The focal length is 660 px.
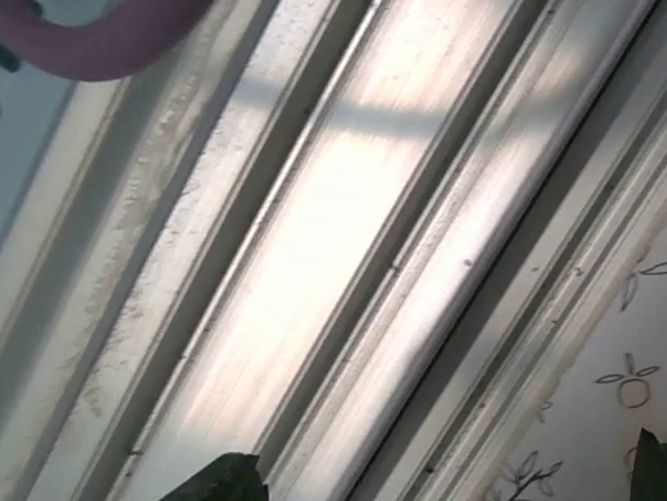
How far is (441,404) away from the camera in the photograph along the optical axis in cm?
12.7

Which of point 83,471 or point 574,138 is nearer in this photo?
point 574,138

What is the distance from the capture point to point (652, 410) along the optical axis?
0.113 meters

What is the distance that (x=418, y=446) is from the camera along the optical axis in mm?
130

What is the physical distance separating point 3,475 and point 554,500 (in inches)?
4.86

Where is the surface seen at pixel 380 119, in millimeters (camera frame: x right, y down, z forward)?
(9, -25, 125)

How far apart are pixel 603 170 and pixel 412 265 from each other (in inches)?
1.57

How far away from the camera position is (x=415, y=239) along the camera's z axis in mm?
125

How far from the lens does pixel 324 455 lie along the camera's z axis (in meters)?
0.136

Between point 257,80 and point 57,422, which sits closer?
point 257,80

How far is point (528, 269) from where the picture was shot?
0.390 ft

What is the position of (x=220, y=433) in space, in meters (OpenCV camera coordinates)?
(-0.023, 0.038, 0.143)

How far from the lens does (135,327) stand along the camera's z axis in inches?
5.77

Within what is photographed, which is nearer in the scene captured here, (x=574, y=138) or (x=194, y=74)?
(x=574, y=138)

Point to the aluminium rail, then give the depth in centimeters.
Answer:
(318, 232), 13.1 centimeters

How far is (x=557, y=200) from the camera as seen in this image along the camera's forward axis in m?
0.116

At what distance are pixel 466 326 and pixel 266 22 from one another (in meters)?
0.070
